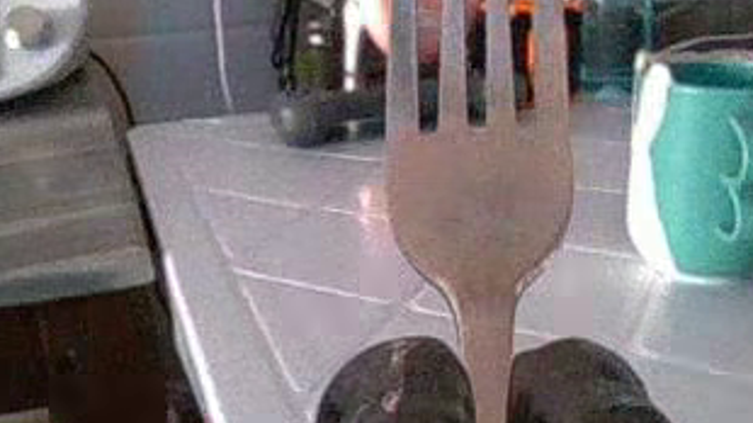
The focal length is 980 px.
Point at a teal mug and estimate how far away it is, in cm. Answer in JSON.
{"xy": [720, 134], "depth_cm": 42.2}
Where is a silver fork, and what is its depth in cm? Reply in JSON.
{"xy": [477, 195], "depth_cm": 11.8}
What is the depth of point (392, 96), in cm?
12.6
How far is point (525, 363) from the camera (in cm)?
9.8
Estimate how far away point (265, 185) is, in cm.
64.1
